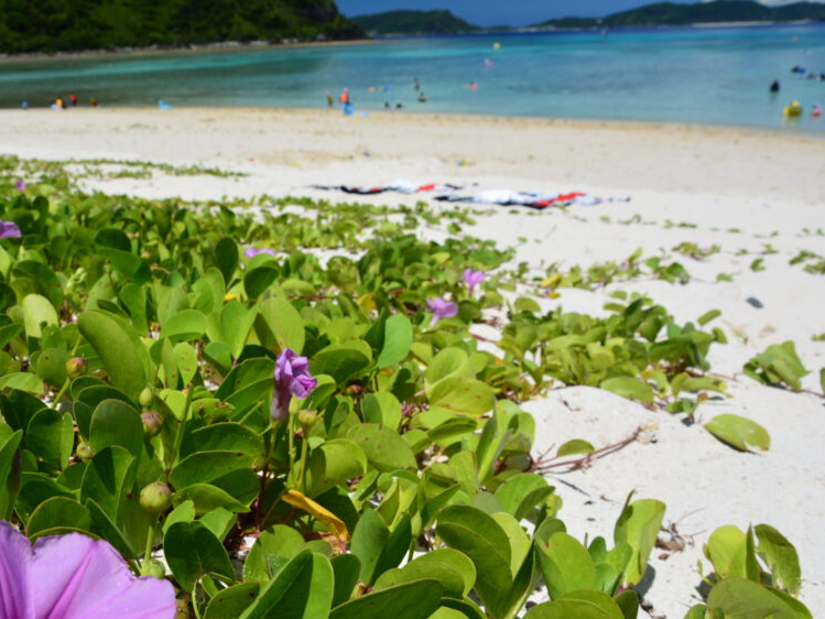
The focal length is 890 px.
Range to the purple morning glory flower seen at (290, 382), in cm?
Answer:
51.0 centimeters
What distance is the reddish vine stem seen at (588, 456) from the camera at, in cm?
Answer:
72.5 centimeters
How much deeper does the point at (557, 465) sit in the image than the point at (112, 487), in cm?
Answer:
24.8 centimeters
